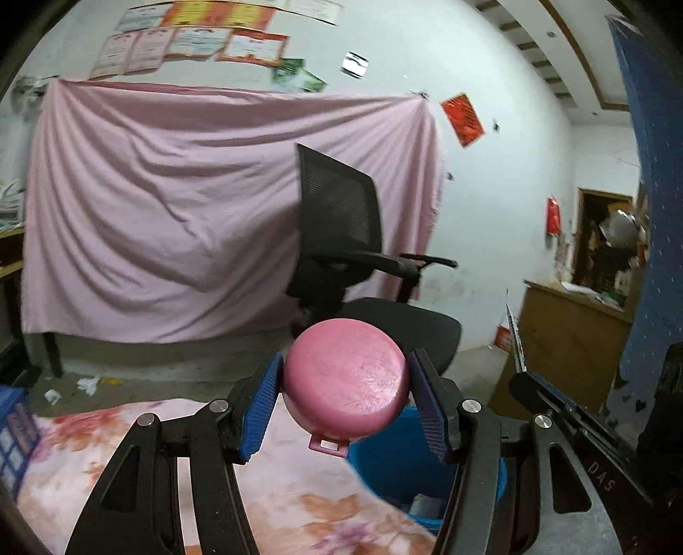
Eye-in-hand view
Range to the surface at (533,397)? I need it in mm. 113
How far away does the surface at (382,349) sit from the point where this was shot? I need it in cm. 10.8
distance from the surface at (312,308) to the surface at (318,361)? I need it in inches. 18.8
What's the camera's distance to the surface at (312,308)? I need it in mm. 573
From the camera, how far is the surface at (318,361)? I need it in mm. 98
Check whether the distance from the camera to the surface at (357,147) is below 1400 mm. Yes.
